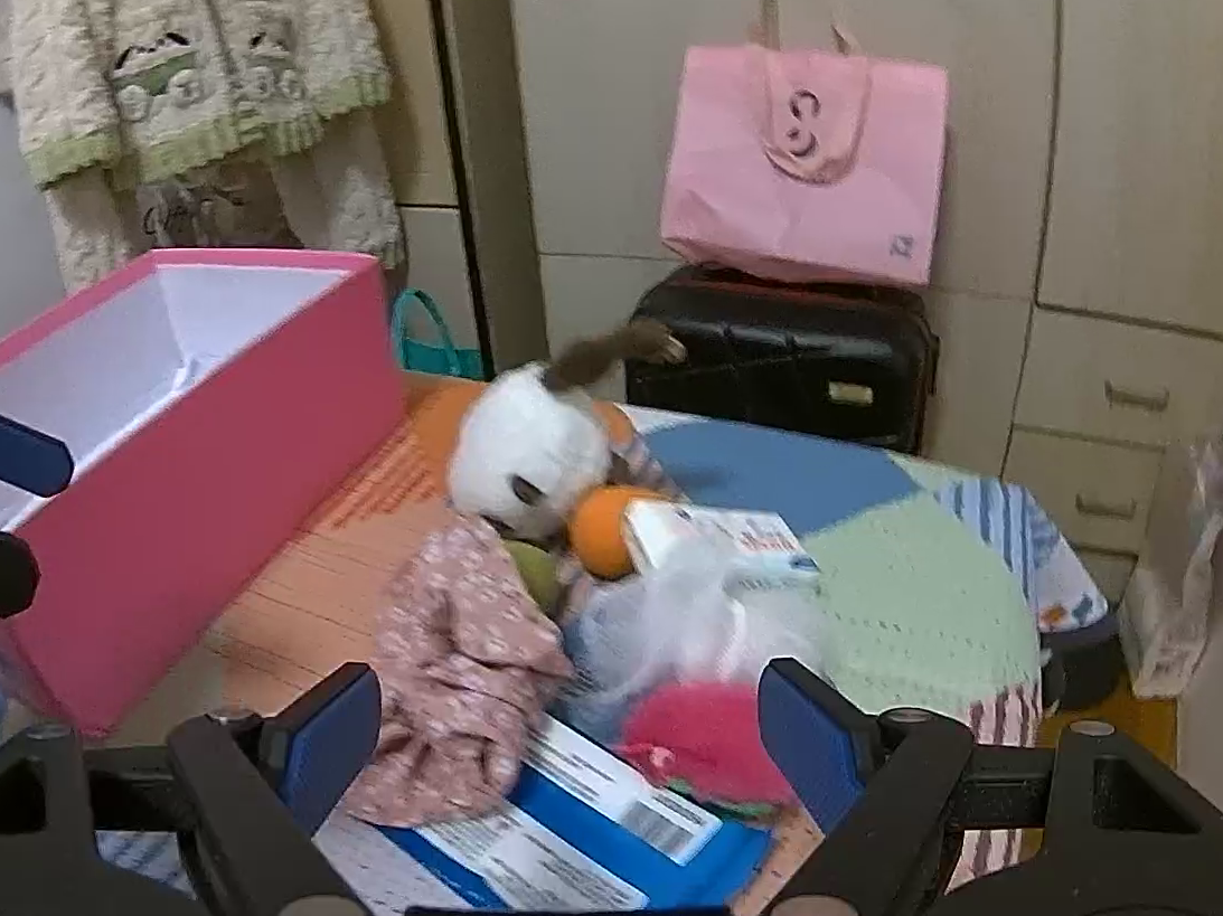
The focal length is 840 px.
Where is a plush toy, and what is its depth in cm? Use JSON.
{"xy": [533, 444], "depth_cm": 35.9}
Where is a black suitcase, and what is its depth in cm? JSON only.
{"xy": [837, 364], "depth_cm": 85.9}
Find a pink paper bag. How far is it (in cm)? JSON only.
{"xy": [806, 161], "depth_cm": 84.8}
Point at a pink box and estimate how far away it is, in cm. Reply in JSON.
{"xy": [216, 388], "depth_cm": 35.2}
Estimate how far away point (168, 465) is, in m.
0.331
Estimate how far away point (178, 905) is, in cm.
5.4
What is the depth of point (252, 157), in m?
1.046
